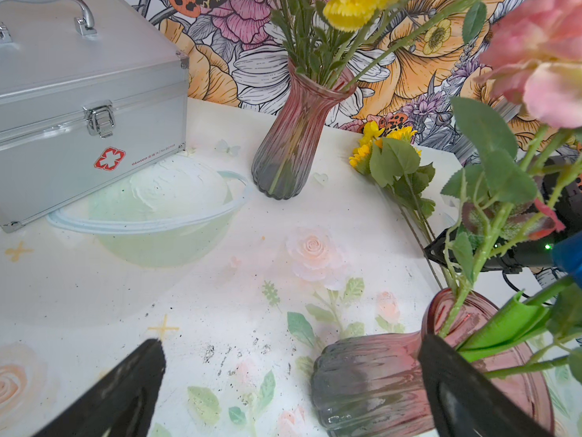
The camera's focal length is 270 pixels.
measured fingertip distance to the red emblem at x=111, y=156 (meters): 0.372
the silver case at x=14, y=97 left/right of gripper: left
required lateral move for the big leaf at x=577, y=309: right
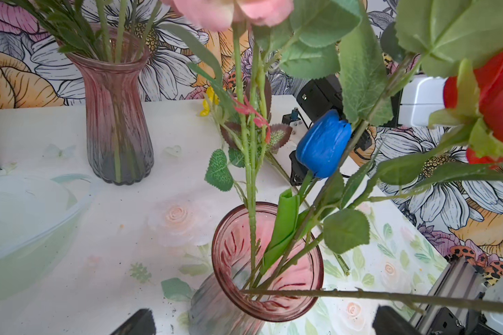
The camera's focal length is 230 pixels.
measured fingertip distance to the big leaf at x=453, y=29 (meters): 0.171
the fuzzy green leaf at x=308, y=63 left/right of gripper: right
